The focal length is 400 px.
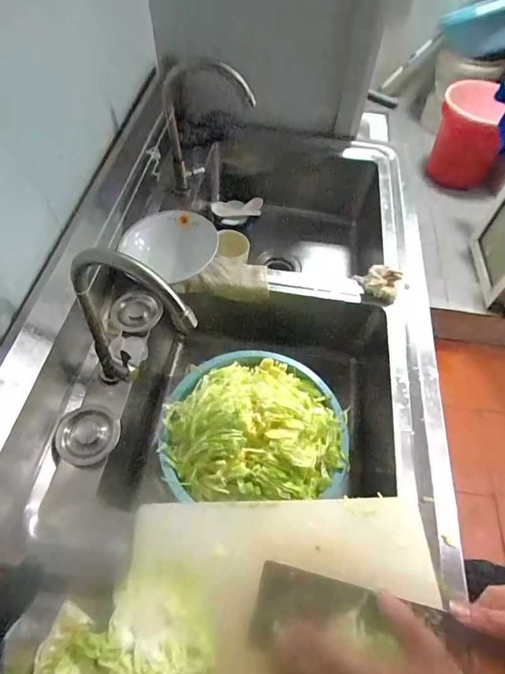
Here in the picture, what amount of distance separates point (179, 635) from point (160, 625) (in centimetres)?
2.2

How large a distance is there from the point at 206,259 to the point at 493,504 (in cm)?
113.9

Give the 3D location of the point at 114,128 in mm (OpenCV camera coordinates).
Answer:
(-242, -365, 704)

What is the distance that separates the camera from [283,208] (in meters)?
1.043

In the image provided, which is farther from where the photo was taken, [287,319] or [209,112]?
[209,112]

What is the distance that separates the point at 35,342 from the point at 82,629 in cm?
32.4

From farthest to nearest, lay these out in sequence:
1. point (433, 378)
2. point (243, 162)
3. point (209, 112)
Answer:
1. point (243, 162)
2. point (209, 112)
3. point (433, 378)

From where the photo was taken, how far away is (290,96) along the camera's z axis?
3.242ft

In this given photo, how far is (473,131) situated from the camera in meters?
1.372

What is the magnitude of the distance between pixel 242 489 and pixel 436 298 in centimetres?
119.2

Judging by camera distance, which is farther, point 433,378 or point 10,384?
point 433,378

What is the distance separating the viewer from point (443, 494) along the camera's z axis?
52.7cm

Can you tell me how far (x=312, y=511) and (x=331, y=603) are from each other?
0.108 m

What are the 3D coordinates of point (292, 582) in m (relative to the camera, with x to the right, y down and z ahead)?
(0.041, 0.248, 0.406)

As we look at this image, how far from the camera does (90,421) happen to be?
553 millimetres

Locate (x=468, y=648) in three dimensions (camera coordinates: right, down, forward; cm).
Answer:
(19.8, 28.5, 36.7)

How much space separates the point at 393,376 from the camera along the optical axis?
2.034 feet

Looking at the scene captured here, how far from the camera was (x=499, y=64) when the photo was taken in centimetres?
137.2

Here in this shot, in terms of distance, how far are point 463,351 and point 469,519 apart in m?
0.582

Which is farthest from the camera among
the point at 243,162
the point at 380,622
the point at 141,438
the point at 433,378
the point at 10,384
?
the point at 243,162

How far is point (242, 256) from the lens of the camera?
93.3 cm

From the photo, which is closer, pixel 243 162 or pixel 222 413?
pixel 222 413

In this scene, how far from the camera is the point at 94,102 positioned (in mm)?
670
